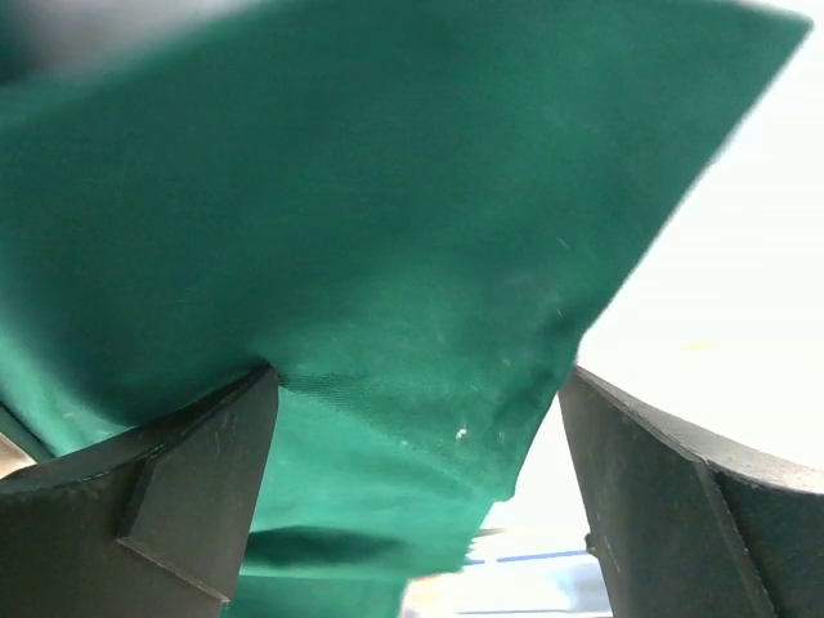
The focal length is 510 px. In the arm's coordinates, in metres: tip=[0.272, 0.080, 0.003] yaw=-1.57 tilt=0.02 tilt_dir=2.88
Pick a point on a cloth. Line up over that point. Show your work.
Cloth: at (390, 200)
Spot straight below the gripper: (417, 377)
Error right in the picture: about -0.004 m
Error up in the picture: about 0.064 m
Picture right, in the arm's axes = (cos(yaw), sin(yaw)) = (cos(-1.57), sin(-1.57)) = (0.001, -1.000)
Picture up, in the arm's axes = (-sin(yaw), cos(yaw)) = (1.000, 0.001)
Move = error right * picture right + error up * picture up = -0.004 * (0.001, -1.000) + 0.064 * (1.000, 0.001) = (0.064, 0.004) m
Goal = tip + move = (0.272, 0.080) + (0.064, 0.004) = (0.336, 0.084) m
Length of the move = sqrt(0.064^2 + 0.004^2) = 0.064 m
Already lined up (within 0.02 m)? 0.064 >= 0.02, so no
